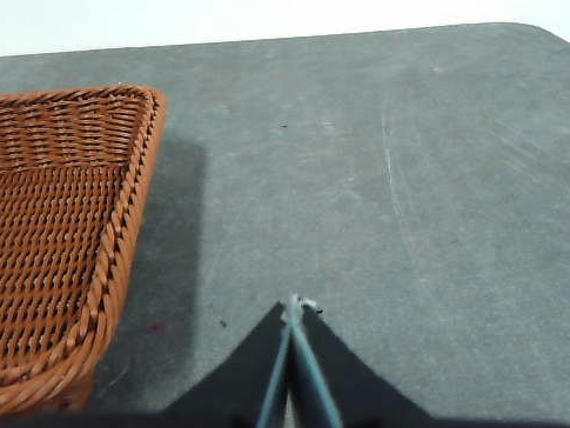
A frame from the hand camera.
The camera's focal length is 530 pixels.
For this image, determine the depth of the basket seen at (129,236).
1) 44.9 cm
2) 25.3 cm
2
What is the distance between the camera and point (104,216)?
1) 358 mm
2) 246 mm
1
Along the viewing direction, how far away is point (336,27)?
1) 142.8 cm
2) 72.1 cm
2
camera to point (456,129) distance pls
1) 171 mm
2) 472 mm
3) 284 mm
2
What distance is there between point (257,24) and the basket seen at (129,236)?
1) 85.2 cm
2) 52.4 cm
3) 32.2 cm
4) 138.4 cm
2
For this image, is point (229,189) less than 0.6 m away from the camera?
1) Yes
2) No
1
